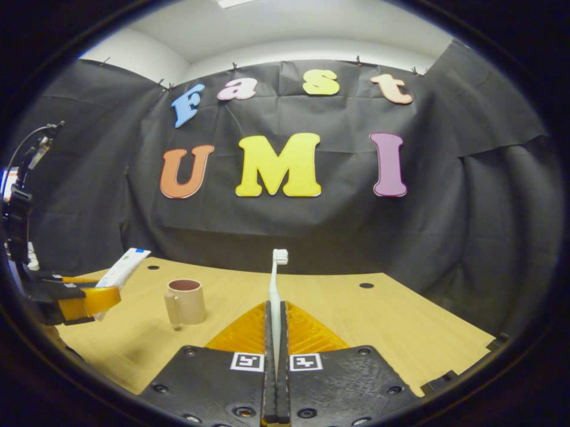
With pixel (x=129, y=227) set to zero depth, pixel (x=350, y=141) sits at -137 millimeters.
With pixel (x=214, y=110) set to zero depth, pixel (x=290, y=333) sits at -791 millimeters.
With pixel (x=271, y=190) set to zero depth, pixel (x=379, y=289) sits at -243 millimeters.
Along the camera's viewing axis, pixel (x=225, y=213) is 811 millimeters out.
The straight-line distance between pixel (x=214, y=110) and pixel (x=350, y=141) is 768 millimeters.
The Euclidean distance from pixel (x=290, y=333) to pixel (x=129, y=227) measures 1238 millimeters.
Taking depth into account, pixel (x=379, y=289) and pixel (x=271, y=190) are 608 millimeters apart.
